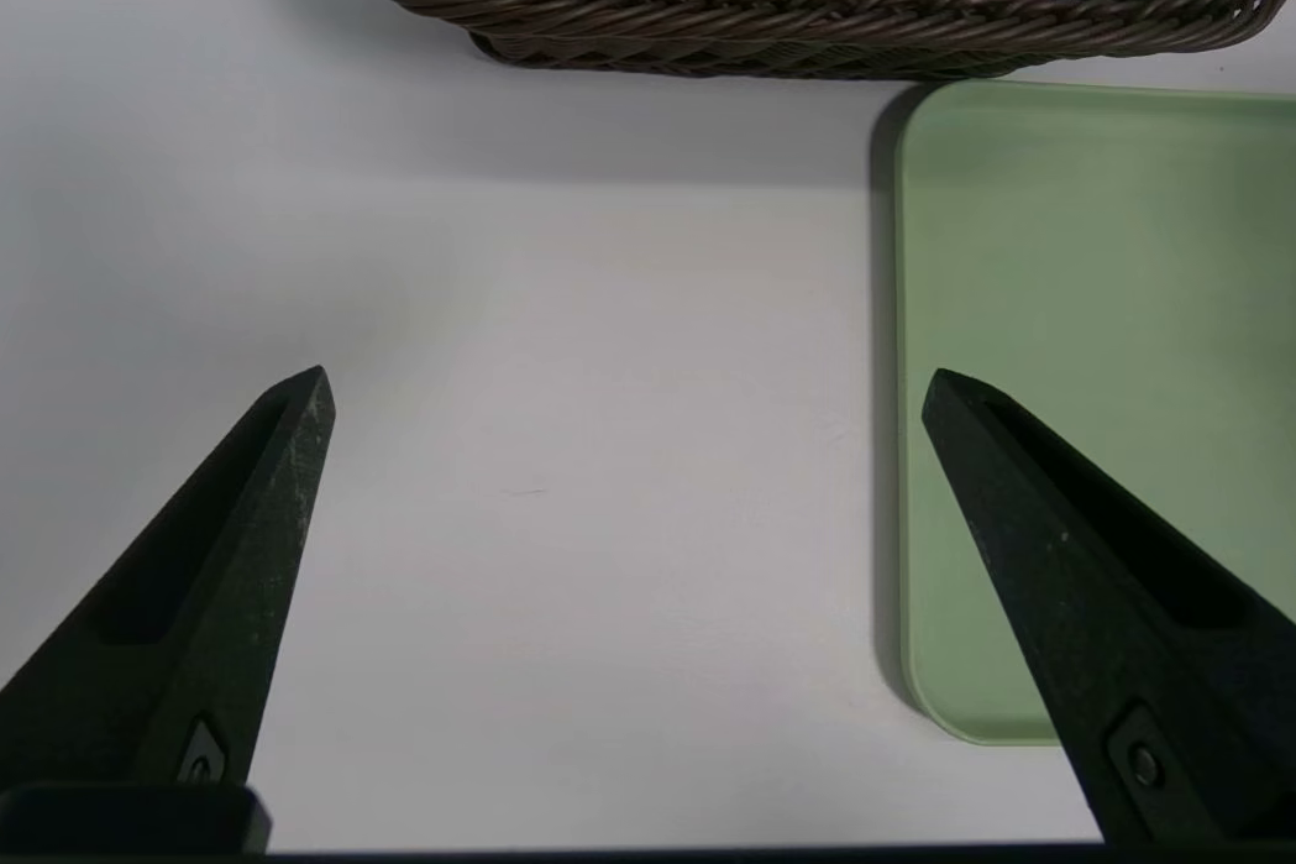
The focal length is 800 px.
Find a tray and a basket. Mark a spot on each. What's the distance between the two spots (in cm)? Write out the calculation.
Tray: at (1129, 250), depth ≈ 33.6 cm
Basket: at (712, 25), depth ≈ 23.3 cm
Gap across the image ≈ 20.2 cm
Depth gap = 33.6 − 23.3 = 10.3 cm
Distance = √(gap across the image² + depth gap²) = √(20.2² + 10.3²) = 22.7 cm
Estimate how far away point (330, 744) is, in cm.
30.1
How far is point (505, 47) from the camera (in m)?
0.309
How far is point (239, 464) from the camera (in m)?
0.098
